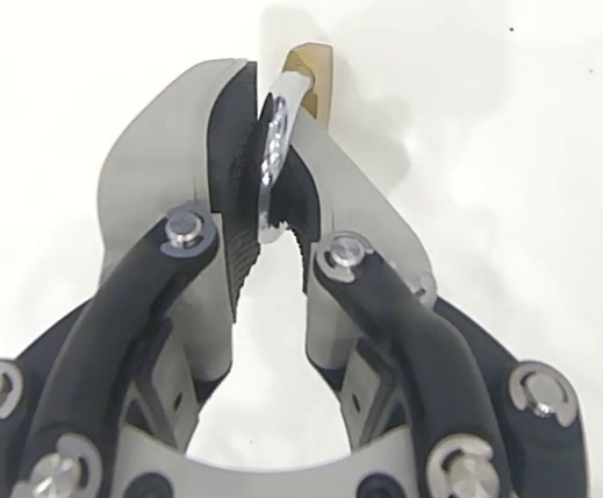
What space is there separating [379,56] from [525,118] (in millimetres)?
48

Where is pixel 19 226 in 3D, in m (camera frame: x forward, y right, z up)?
(0.196, -0.101, 0.007)

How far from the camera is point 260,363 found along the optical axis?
0.207 metres

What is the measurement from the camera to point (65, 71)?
173 millimetres

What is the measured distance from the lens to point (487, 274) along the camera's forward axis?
18.5cm

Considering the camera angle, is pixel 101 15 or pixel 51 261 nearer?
pixel 101 15

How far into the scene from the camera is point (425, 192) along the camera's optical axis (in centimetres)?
17.7

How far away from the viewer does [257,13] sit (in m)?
0.160

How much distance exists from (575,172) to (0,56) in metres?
0.190

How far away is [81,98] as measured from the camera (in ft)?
0.577

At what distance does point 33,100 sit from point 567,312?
189mm

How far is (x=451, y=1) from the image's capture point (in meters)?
0.154

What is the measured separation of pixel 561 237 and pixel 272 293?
95 millimetres

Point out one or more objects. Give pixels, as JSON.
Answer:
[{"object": "silver shackle", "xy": [272, 156]}, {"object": "lock", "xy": [315, 79]}]

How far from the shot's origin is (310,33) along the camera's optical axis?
0.529ft

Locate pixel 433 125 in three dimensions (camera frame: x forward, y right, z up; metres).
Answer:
(0.169, 0.041, 0.037)
